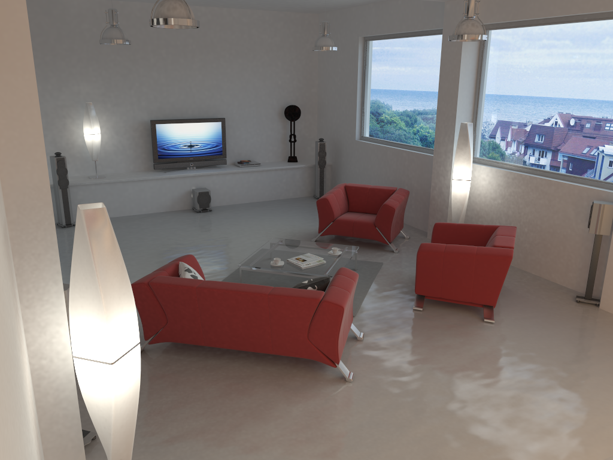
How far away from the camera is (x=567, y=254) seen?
6.13 meters

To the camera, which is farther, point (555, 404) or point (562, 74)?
point (562, 74)

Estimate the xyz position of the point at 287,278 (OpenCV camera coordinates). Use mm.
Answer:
(-233, 584, 6360)

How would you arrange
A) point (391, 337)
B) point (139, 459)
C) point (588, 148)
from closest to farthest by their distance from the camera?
point (139, 459), point (391, 337), point (588, 148)

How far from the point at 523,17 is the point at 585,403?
4473 millimetres

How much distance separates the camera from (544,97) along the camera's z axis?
630 centimetres

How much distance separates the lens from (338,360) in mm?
4221

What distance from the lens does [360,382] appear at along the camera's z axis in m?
4.25

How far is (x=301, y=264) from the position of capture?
19.4 ft

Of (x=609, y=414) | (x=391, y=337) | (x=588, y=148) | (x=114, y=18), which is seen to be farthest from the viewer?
(x=114, y=18)

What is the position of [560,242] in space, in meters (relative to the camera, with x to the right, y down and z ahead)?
(2.97, 0.14, 6.20)

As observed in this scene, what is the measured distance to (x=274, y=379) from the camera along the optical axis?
14.0ft

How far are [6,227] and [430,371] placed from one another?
334 cm

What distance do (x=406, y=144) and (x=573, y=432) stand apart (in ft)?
19.0

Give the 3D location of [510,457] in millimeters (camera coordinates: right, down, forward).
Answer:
(1313, 1468, 3421)

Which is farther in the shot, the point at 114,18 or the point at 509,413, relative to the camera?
the point at 114,18

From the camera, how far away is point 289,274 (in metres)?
5.89

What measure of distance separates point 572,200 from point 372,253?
2565 millimetres

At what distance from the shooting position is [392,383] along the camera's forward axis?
423 centimetres

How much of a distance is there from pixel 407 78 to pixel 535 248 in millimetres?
3498

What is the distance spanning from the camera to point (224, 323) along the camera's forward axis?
4302 millimetres

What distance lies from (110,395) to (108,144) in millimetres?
7538

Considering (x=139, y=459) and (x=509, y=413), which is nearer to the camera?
(x=139, y=459)
